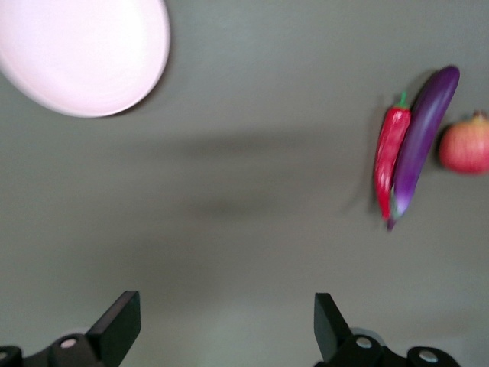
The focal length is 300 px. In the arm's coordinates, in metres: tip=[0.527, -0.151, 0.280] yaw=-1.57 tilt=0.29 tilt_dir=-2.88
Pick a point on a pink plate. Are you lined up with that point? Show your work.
Pink plate: at (77, 53)
Going straight down, the gripper lands at: (223, 160)
Offset right in the picture ~ -0.171 m
Offset up in the picture ~ 0.142 m
Picture right, in the arm's axes = (cos(yaw), sin(yaw)) = (cos(-1.57), sin(-1.57)) = (0.001, -1.000)
Picture up, in the arm's axes = (-sin(yaw), cos(yaw)) = (1.000, 0.001)
Move = offset right * picture right + offset up * picture up = -0.171 * (0.001, -1.000) + 0.142 * (1.000, 0.001) = (0.142, 0.171) m
Goal = tip + move = (0.527, -0.151) + (0.142, 0.171) = (0.669, 0.020) m
Distance to move = sqrt(0.142**2 + 0.171**2) = 0.222 m
Lined up (within 0.02 m)? 0.222 >= 0.02, so no
